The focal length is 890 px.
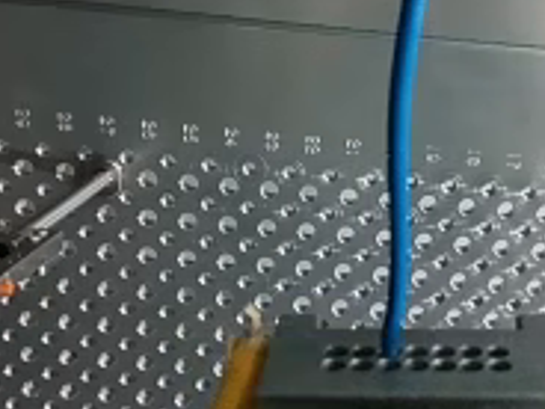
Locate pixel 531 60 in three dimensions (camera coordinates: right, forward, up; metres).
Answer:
(0.123, 0.416, 0.069)

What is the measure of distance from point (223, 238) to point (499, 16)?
0.573 feet

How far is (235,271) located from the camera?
464mm

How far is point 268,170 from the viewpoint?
1.470 feet

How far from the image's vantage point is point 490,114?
425 mm

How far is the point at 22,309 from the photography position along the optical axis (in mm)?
485

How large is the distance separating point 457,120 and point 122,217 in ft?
0.572

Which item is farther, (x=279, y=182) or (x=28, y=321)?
(x=28, y=321)

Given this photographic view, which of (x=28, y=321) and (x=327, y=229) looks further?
(x=28, y=321)

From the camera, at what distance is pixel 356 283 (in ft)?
1.503

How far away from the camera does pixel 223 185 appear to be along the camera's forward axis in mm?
453

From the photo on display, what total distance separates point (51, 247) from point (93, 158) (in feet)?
0.392

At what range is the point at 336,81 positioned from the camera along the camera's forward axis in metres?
0.432

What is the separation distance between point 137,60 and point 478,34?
16.2cm

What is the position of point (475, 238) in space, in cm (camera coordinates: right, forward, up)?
(10.2, 44.3, -1.7)

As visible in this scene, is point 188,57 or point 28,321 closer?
point 188,57

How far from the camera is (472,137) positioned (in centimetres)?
43.0

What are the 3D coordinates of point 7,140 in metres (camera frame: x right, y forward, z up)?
(-0.127, 0.462, 0.030)

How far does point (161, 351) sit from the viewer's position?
482 millimetres

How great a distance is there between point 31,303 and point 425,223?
8.17 inches
